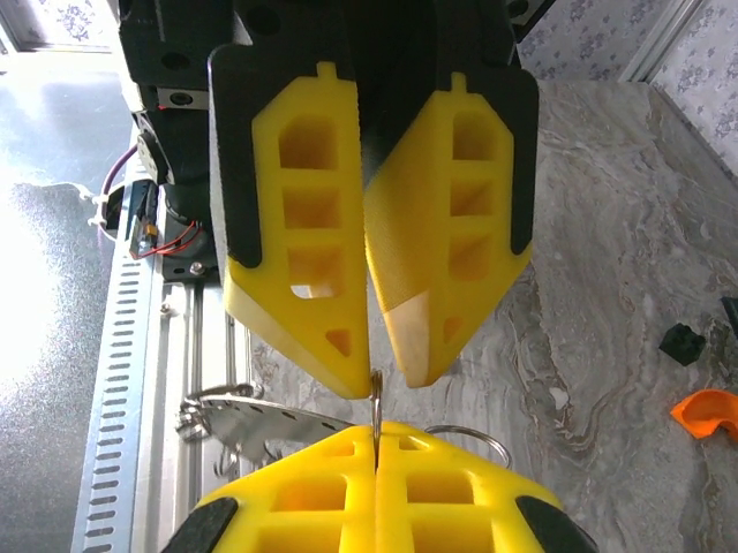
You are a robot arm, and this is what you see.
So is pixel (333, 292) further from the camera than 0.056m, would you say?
Yes.
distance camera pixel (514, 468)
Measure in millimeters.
395mm.
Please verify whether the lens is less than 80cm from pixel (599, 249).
Yes.
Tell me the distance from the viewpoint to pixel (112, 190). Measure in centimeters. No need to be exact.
50cm.
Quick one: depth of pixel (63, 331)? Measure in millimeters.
410mm.
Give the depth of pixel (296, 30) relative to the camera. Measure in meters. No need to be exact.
0.08m.
